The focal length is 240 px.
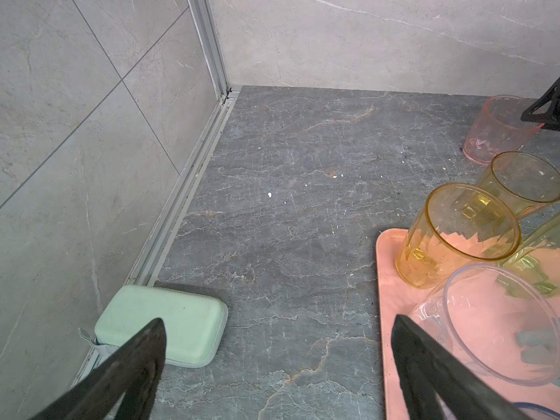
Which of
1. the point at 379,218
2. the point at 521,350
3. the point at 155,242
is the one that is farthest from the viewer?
the point at 155,242

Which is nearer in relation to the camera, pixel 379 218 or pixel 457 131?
pixel 379 218

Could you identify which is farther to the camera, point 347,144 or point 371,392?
point 347,144

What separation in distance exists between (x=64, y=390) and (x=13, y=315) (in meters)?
0.15

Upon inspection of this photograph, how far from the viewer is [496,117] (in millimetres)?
410

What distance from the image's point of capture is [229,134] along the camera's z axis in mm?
536

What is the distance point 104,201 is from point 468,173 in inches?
24.69

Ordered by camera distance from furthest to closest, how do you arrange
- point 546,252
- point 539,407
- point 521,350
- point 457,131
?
point 457,131
point 546,252
point 521,350
point 539,407

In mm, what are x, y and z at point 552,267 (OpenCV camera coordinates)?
(319, 63, 278)

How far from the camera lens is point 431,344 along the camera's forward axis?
0.07 meters

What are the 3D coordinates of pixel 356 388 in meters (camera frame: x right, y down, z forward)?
(0.092, 0.200, 0.292)

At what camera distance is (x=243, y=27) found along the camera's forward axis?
1.782ft

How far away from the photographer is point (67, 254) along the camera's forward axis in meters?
0.33

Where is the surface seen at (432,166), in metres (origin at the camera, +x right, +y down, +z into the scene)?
(0.290, -0.078, 0.446)

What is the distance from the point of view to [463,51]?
495 millimetres

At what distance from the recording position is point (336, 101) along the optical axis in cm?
56.5

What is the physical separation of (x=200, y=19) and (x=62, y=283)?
55.6cm

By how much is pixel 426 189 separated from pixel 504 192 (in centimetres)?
11.7

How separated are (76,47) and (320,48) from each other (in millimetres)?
467

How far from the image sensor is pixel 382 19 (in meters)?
0.48

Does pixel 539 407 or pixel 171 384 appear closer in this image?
pixel 539 407

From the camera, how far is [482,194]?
24.9cm

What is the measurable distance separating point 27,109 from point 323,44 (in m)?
0.54
